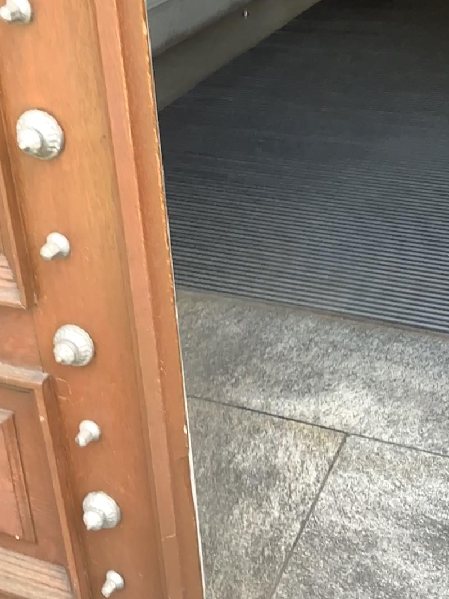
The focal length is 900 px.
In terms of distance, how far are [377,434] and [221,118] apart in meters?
2.38

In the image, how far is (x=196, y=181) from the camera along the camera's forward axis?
12.0ft

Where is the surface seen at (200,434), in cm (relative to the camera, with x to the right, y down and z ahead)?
(-6, 33, 225)

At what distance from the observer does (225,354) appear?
254 centimetres

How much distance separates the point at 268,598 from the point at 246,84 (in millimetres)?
3295

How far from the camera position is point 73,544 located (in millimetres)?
1493

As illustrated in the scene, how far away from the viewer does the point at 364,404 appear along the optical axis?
2.32 meters

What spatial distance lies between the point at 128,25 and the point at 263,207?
8.09ft

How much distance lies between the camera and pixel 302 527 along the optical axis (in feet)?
6.46

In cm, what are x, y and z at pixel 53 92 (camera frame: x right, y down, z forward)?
(-20, -25, 105)

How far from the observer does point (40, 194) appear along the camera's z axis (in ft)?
3.75

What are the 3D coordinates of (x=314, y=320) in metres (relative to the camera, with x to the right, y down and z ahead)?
(0.27, 0.06, 2.68)

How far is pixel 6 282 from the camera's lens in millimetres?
1255

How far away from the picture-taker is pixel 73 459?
1.39m

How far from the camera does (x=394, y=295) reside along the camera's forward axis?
2783mm
